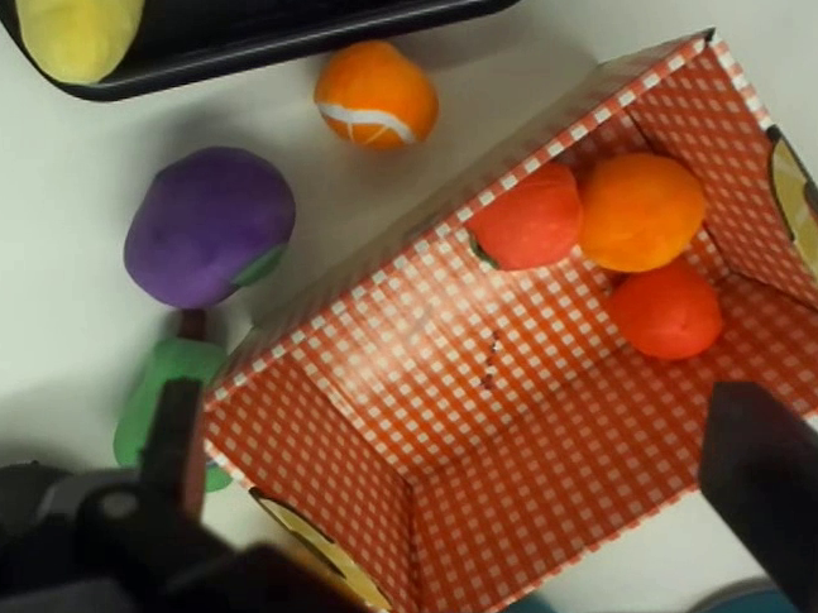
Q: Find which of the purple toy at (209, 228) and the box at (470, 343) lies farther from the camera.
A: the box
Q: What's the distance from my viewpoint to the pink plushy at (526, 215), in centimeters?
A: about 41.5 centimeters
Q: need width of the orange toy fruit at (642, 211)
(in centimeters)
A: about 5.5 centimeters
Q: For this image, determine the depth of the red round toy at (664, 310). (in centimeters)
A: about 43.8 centimeters
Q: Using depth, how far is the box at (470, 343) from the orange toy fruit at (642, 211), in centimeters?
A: about 11.6 centimeters
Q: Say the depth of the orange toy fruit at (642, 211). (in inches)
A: about 16.5 inches
